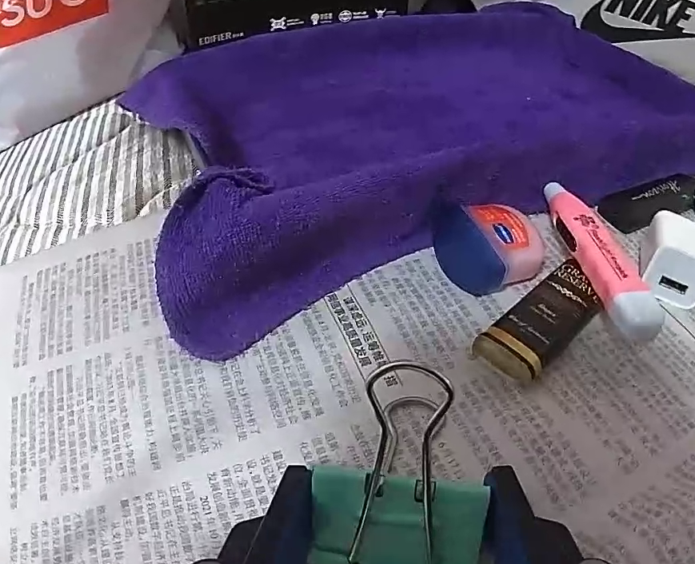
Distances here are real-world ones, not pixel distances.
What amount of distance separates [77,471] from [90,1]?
0.305 m

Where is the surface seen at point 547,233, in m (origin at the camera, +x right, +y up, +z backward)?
(0.085, 0.023, -0.200)

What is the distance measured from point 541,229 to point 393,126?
10.4 centimetres

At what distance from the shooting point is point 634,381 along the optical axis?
0.459 ft

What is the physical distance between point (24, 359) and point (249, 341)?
9.3cm

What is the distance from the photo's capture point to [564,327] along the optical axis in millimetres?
149

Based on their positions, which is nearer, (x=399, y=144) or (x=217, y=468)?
(x=217, y=468)

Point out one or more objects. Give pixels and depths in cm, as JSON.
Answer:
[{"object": "newspaper", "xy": [103, 342], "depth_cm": 16.3}, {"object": "towel", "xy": [407, 120], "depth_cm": 26.6}, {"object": "binder clip", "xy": [397, 522], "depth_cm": 10.1}]

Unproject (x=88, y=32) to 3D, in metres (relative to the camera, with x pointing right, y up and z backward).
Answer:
(-0.187, 0.184, -0.284)

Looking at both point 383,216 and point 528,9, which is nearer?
point 383,216

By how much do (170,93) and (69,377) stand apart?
0.534 ft

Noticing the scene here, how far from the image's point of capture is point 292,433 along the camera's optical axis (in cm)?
13.5

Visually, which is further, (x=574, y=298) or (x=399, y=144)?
(x=399, y=144)

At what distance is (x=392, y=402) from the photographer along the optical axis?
0.141 m

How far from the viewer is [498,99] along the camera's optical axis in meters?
0.292

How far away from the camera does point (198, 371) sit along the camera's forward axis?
0.501 feet

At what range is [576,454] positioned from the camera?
0.400 ft

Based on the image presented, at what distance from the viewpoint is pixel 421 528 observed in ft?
0.325
